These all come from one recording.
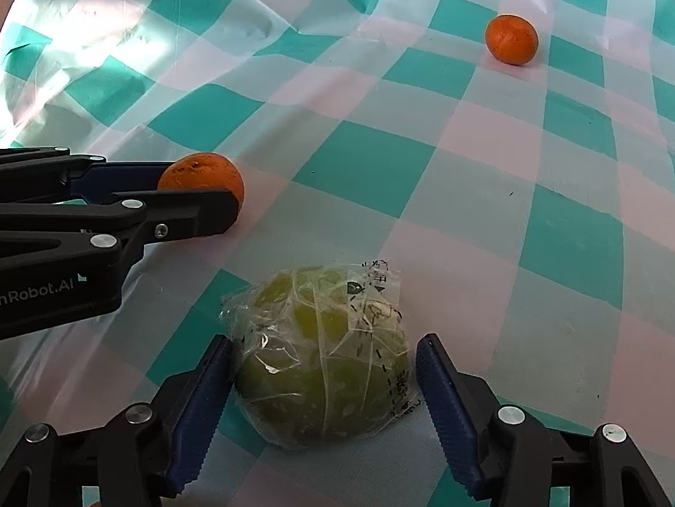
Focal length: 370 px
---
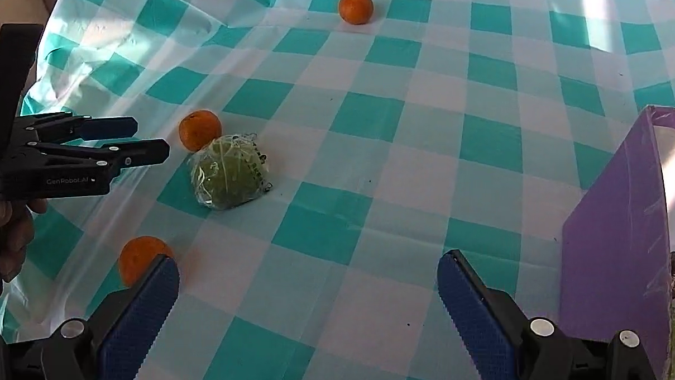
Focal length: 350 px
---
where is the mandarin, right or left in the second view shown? left
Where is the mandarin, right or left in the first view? right
